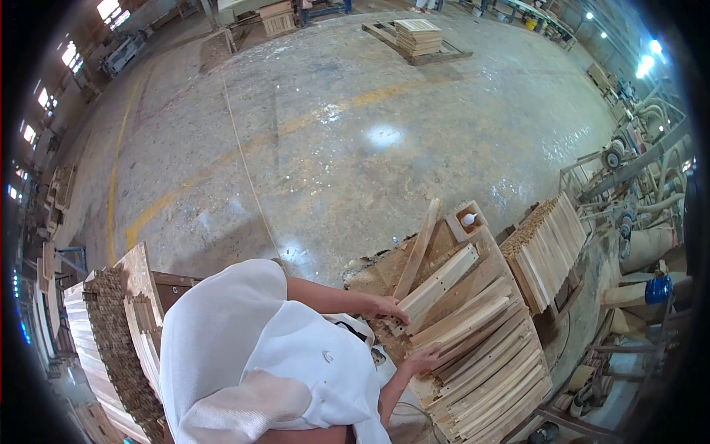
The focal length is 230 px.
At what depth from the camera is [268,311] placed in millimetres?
186

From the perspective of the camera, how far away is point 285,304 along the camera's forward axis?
0.21 metres

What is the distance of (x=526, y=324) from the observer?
24.41 inches

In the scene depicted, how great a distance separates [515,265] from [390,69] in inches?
83.66

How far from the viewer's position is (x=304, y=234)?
1496 millimetres

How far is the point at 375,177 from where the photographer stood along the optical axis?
1.61 meters

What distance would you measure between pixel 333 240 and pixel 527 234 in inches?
50.27

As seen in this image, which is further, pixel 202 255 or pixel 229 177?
pixel 229 177

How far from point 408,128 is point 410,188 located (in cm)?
57.1

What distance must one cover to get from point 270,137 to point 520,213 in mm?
2210

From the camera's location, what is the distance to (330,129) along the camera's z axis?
67.92 inches

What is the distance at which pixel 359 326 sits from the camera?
0.62 meters

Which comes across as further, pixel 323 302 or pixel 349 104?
pixel 349 104

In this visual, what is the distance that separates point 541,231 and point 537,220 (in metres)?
0.13

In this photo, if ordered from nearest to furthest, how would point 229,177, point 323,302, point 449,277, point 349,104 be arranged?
point 323,302, point 449,277, point 229,177, point 349,104

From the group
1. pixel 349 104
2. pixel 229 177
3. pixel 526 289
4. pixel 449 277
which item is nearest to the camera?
pixel 449 277

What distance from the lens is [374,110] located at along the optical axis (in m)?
1.79

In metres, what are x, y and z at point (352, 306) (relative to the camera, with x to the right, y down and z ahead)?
(-0.010, 0.187, 0.491)

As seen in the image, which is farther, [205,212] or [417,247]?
[205,212]

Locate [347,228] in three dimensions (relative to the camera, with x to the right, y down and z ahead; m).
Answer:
(-0.060, 0.030, 1.504)

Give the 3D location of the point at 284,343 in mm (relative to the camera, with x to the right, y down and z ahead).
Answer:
(-66, 110, 180)

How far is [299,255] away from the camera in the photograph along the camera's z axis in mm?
1457

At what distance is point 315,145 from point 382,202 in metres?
0.69
